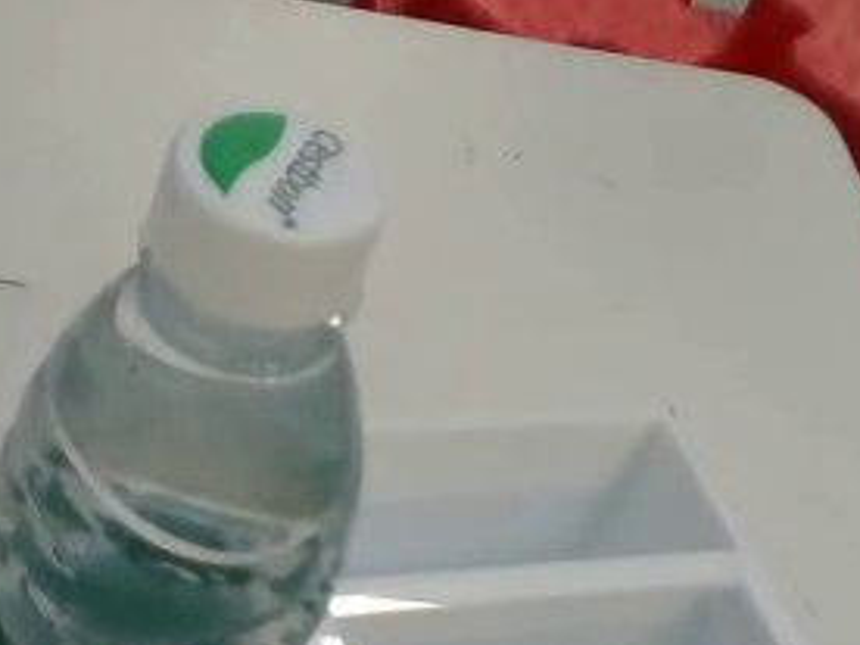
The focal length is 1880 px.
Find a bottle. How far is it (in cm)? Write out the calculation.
Location: (176, 478)
Opposite edges: (4, 448), (353, 514)
Span in pixels = sqrt((353 - 4)^2 + (514 - 448)^2) = 355 px
True span: about 5.7 cm
Distance = focal length * true span / span in pixels = 1880 * 5.7 / 355 = 30.2 cm
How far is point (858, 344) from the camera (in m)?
0.59
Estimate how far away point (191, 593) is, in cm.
28.9
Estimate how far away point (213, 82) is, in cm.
60.3
